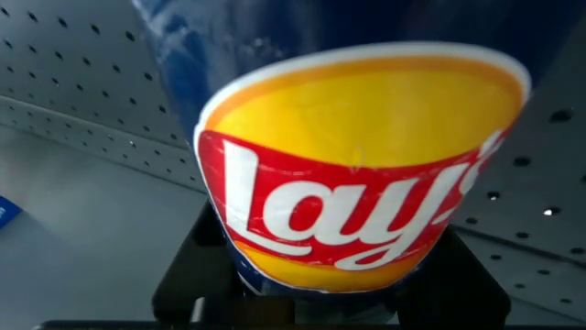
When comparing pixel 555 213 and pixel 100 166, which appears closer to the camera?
pixel 555 213

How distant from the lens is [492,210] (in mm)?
155

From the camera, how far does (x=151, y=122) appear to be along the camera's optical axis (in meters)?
0.222

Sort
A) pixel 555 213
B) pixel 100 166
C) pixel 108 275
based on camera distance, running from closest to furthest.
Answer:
pixel 555 213 → pixel 108 275 → pixel 100 166

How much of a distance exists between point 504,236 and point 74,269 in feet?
1.064

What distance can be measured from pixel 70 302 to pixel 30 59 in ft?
0.621

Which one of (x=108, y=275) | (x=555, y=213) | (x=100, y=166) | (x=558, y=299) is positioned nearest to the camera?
(x=555, y=213)

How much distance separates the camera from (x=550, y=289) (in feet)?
0.610

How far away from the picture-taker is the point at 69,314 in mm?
231

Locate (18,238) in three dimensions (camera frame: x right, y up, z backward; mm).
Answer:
(-257, -70, -279)

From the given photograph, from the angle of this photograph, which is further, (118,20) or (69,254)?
(69,254)

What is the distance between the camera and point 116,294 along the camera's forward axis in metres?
0.240

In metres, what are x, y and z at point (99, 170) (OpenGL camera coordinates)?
(-0.209, -0.006, -0.322)

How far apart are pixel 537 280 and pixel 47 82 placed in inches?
14.75

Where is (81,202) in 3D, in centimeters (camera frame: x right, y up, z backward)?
(-21.4, -3.8, -30.2)

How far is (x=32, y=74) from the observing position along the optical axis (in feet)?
0.770

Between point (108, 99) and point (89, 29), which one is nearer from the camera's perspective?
point (89, 29)

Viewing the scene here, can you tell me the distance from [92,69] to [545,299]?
1.112 ft

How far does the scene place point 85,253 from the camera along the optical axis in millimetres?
266

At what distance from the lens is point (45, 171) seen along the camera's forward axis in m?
0.319

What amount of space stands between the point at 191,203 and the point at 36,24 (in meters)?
0.175

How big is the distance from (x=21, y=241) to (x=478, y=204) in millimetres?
374

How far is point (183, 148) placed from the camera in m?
0.235
